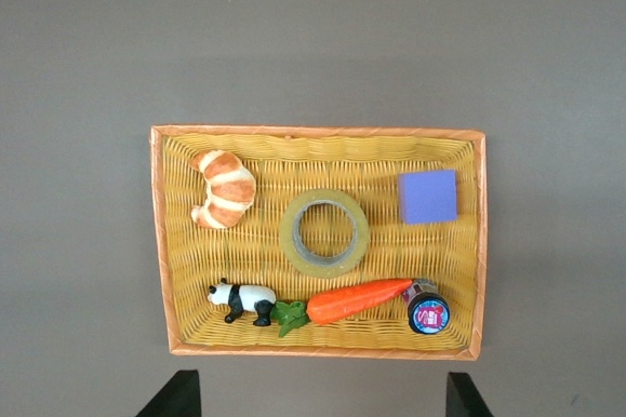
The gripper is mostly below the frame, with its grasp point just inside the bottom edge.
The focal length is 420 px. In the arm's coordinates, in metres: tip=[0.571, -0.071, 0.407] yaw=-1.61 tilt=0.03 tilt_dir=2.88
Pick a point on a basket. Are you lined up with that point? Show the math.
Basket: pixel (357, 161)
Where the gripper would land: (343, 254)
Offset right in the image: about 0.020 m
Offset up in the image: about 0.119 m
Image right, in the arm's axes = (cos(yaw), sin(yaw)) = (cos(-1.61), sin(-1.61)) = (-0.039, -0.999)
Image up, in the arm's axes = (-sin(yaw), cos(yaw)) = (0.999, -0.039)
Move = offset right * image right + offset up * image up = 0.020 * (-0.039, -0.999) + 0.119 * (0.999, -0.039) = (0.118, -0.025) m
Goal = tip + move = (0.571, -0.071) + (0.118, -0.025) = (0.689, -0.096) m
Distance to move = sqrt(0.118^2 + (-0.025)^2) = 0.121 m
Lined up (within 0.02 m)? 0.121 >= 0.02, so no
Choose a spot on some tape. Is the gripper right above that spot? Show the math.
Tape: pixel (310, 264)
Where the gripper would land: (343, 254)
Offset right in the image: about -0.041 m
Offset up in the image: about -0.010 m
Image right, in the arm's axes = (cos(yaw), sin(yaw)) = (cos(-1.61), sin(-1.61)) = (-0.039, -0.999)
Image up, in the arm's axes = (-sin(yaw), cos(yaw)) = (0.999, -0.039)
Move = offset right * image right + offset up * image up = -0.041 * (-0.039, -0.999) + (-0.010) * (0.999, -0.039) = (-0.008, 0.041) m
Goal = tip + move = (0.571, -0.071) + (-0.008, 0.041) = (0.563, -0.030) m
Distance to move = sqrt((-0.008)^2 + 0.041^2) = 0.042 m
Lined up (within 0.02 m)? 0.042 >= 0.02, so no
